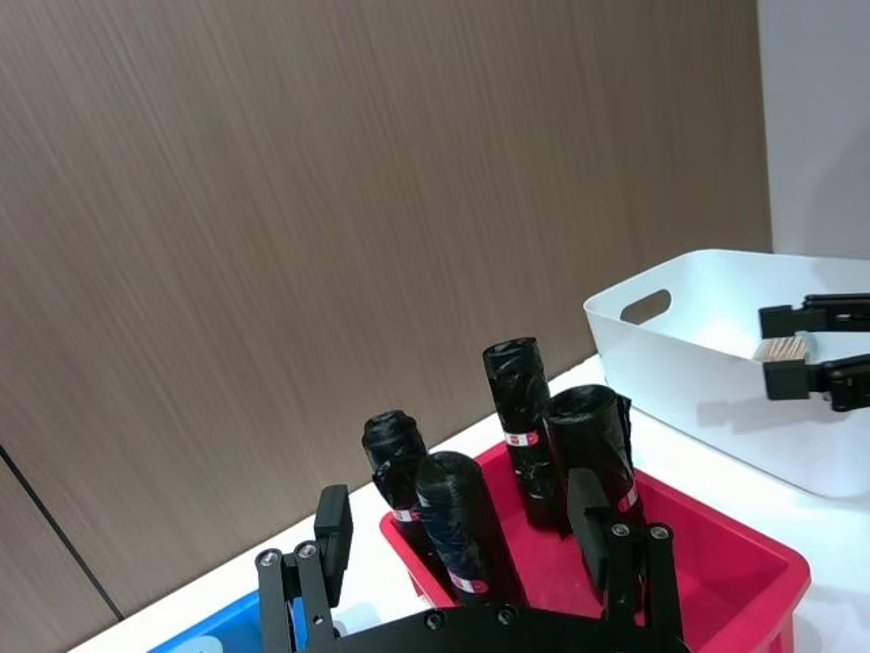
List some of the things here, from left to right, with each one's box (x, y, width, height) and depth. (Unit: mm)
1. black plastic bag roll: [362, 409, 89, 180], 373 mm
2. red plastic bin: [381, 443, 429, 210], 331 mm
3. black plastic bag roll: [416, 452, 110, 153], 295 mm
4. black plastic bag roll: [483, 337, 87, 198], 418 mm
5. black plastic bag roll: [545, 385, 99, 139], 316 mm
6. white plastic bin: [585, 250, 285, 247], 465 mm

